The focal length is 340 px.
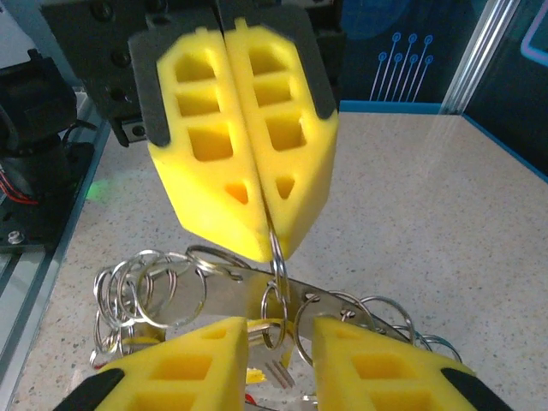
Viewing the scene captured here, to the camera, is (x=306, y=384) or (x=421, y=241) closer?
(x=306, y=384)

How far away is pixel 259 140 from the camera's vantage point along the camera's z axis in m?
0.09

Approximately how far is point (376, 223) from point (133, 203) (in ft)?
1.00

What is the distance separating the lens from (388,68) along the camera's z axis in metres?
0.72

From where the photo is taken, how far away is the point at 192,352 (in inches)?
2.78

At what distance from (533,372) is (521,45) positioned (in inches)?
24.74

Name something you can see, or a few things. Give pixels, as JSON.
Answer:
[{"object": "flat silvery bar", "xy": [231, 295]}, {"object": "keyring", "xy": [276, 247]}, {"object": "silvery blade", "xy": [279, 372]}]

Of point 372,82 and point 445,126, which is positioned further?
point 372,82

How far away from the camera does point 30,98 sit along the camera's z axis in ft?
1.00

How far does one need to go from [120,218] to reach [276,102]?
1.126 feet

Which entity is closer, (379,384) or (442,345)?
(379,384)

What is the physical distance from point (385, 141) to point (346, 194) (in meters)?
0.19

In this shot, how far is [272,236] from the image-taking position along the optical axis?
8.1cm

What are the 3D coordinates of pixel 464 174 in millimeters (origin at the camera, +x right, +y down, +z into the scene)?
(311, -57, 548)

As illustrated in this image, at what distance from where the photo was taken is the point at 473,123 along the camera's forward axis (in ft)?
2.43

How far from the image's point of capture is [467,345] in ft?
1.02

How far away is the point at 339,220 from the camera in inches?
16.74

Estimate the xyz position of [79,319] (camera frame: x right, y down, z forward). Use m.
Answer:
(-0.170, 0.096, 0.288)
